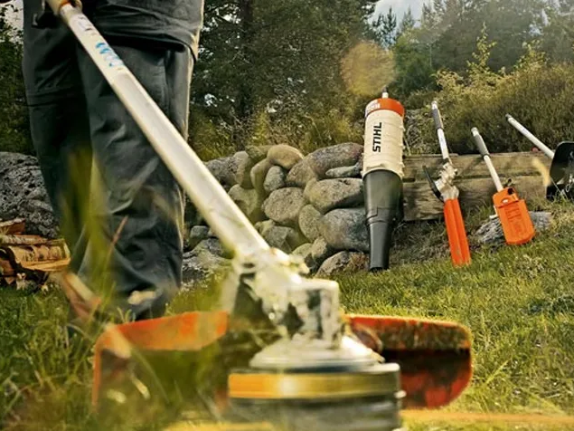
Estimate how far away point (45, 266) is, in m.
5.914
